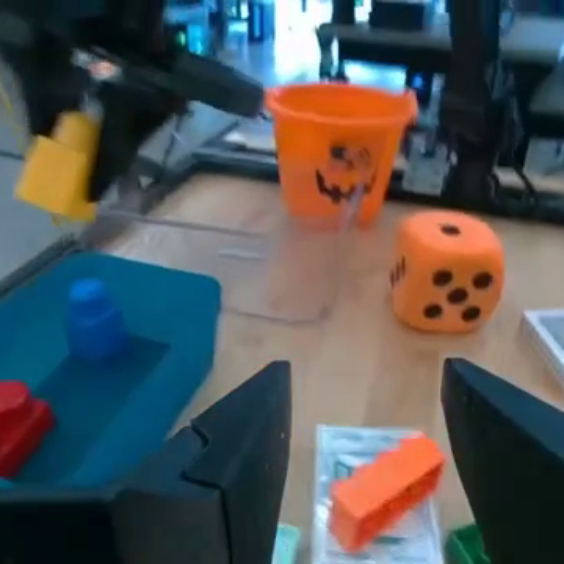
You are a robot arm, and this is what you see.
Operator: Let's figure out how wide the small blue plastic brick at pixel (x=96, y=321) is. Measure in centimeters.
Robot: I'd put it at 3.7 centimeters.
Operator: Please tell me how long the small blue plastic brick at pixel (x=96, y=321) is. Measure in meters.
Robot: It's 0.060 meters long.
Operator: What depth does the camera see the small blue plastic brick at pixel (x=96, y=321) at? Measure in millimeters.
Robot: Approximately 362 millimeters.
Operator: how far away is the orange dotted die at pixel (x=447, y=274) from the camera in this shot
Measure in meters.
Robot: Maybe 0.398 meters.
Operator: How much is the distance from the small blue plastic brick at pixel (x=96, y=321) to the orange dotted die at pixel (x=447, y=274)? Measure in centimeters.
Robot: approx 26.5 centimeters
